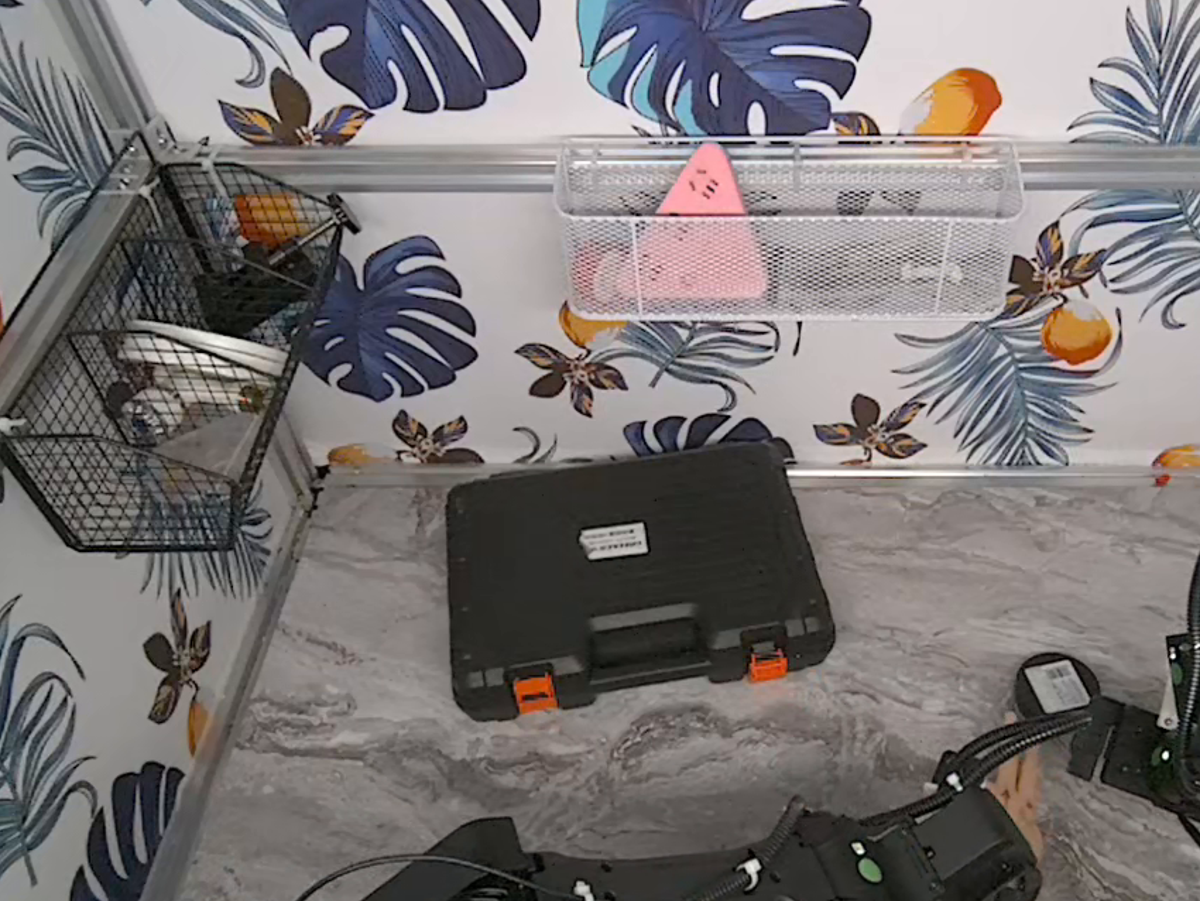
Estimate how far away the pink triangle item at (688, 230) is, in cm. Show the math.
Edge pixels: (688, 158), (688, 302)
Physical size ≈ 11.9 cm
Size in pixels = 302 − 158 = 144 px
Focal length ≈ 1050 px
Depth = focal length × physical size / size in pixels = 1050 × 11.9 / 144 = 86.8 cm
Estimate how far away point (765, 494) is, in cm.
113.2
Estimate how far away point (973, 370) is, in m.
1.170
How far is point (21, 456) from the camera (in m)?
0.735
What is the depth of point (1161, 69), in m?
0.900
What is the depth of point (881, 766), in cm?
100.2
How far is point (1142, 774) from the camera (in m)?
0.811
